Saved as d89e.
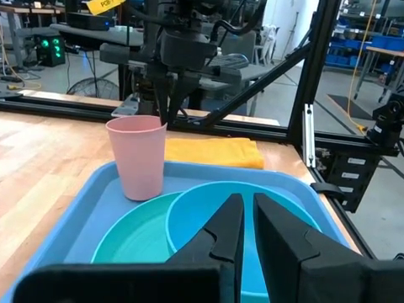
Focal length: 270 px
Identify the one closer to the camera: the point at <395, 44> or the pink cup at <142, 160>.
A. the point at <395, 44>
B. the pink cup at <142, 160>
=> B.
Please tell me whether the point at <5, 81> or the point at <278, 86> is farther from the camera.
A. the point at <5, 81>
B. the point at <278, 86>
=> B.
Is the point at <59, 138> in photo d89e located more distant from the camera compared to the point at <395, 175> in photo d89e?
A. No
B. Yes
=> A.
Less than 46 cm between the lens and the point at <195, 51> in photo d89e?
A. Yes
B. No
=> A.
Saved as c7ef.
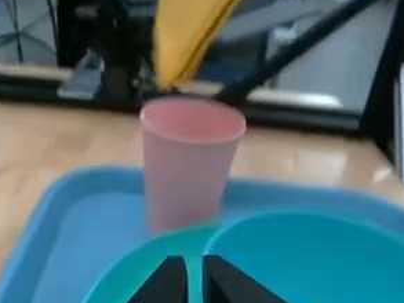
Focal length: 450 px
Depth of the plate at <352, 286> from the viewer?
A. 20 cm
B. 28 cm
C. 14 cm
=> B.
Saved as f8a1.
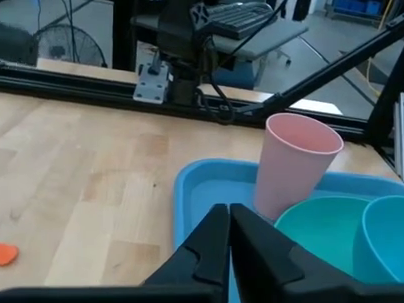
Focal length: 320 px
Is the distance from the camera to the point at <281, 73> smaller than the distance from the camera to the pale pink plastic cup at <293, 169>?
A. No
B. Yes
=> A.
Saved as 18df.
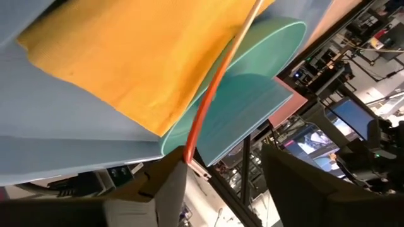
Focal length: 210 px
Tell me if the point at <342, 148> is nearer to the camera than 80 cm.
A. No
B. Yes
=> B.
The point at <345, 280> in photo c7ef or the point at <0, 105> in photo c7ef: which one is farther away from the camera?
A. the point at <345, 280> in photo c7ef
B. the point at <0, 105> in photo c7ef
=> B.
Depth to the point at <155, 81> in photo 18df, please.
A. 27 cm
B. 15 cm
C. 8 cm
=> B.
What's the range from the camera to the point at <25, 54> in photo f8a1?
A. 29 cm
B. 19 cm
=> B.
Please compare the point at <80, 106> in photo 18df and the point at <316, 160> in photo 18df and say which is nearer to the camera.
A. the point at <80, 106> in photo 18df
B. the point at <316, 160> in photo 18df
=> A.
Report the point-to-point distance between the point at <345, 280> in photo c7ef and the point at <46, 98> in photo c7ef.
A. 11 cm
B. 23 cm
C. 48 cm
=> C.
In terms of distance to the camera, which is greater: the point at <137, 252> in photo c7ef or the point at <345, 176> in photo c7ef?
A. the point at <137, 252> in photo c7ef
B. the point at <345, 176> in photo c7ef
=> B.
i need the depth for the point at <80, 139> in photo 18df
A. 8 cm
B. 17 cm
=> B.
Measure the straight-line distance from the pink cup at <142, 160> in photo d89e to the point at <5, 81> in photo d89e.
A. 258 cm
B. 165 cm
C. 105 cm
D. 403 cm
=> D.
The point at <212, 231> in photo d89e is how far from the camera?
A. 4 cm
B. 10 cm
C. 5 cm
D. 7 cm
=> D.
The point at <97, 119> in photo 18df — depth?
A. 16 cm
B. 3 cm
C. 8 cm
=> A.
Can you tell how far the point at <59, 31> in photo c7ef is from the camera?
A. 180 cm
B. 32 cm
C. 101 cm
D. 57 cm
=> C.
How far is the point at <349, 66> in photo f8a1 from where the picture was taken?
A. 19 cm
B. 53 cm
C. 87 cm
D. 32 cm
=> B.
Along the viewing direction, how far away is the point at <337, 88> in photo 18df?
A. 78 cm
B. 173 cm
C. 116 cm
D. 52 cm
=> C.
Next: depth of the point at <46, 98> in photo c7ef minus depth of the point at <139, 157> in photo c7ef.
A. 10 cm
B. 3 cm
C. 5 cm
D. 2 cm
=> A.
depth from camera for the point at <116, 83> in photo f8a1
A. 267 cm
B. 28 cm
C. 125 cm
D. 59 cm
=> D.
